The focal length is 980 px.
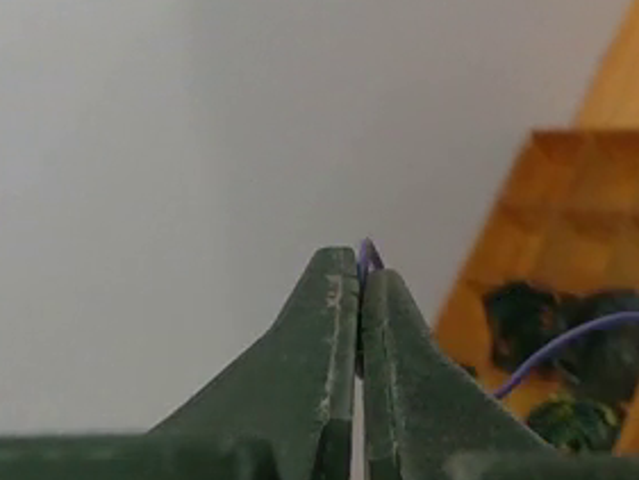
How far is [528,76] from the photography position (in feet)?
3.29

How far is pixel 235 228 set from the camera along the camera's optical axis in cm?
83.6

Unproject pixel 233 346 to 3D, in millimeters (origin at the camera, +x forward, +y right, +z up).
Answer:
(844, -72, -89)

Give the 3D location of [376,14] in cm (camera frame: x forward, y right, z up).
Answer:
(89.6, 5.3, 20.9)

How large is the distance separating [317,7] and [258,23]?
0.06 meters

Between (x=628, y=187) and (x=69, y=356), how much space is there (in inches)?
20.18

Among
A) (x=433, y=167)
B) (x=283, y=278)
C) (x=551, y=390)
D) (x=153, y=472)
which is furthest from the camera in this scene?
(x=433, y=167)

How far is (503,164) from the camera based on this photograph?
993 mm

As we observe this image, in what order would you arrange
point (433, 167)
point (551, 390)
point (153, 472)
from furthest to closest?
point (433, 167) > point (551, 390) > point (153, 472)

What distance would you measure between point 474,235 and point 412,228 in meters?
0.08

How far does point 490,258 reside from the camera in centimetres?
96.8

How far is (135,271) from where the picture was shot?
792mm

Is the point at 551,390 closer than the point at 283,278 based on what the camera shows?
Yes

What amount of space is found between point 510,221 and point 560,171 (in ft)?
0.23

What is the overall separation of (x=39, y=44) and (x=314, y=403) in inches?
27.34

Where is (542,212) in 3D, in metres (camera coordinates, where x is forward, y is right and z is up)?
(0.956, 0.219, 0.028)

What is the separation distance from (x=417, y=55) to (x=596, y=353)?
12.92 inches

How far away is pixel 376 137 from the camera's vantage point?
907 mm

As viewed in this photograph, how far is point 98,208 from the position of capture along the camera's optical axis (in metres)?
0.77

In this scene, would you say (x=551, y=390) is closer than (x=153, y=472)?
No

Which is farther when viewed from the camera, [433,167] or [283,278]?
[433,167]

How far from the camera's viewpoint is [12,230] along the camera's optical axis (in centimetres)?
73.7

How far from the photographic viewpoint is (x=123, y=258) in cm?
78.5
